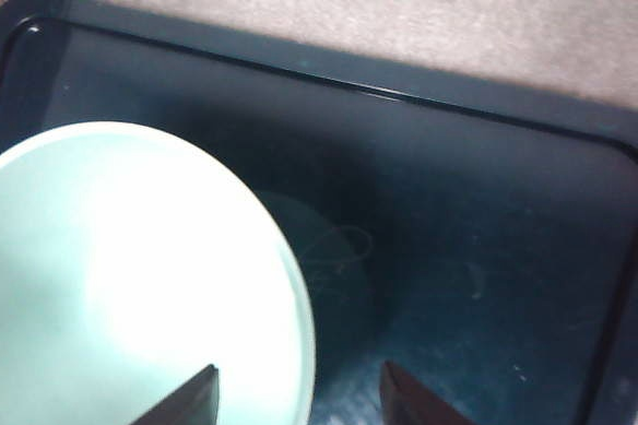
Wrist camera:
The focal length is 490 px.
Q1. The tray at 462,219 is on the left or the right of the end effector?
1. right
2. left
A1. 1

Q2. The bowl at 103,305 is on the left or the right of the end effector?
1. right
2. left
A2. 2

Q3. Using the camera on the wrist, should the hand be nudged up or down to point right at the tray at 462,219?
1. up
2. down
A3. 1

Q4. How far forward is the tray at 462,219, measured from the fingertips along where the gripper points?
1. 12 mm
2. 24 mm
3. 6 mm
4. 49 mm
A4. 4

Q5. What forward distance along the gripper's pointing direction separates the fingertips from the bowl at 103,305?
1. 104 mm
2. 63 mm
3. 172 mm
4. 38 mm
A5. 2

